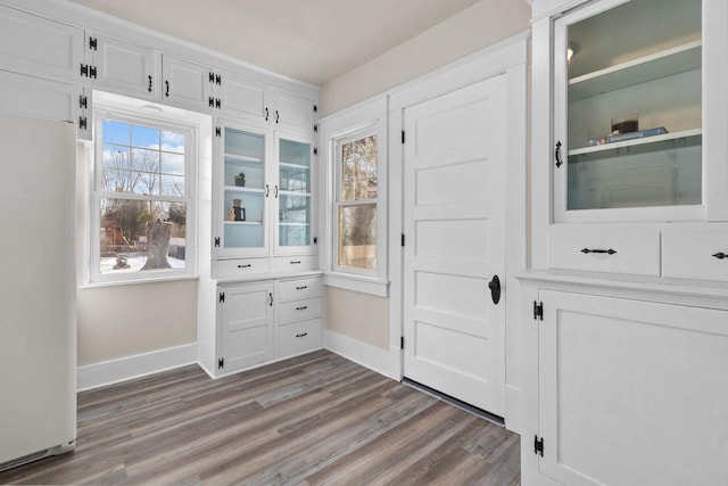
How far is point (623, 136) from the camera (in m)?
1.536
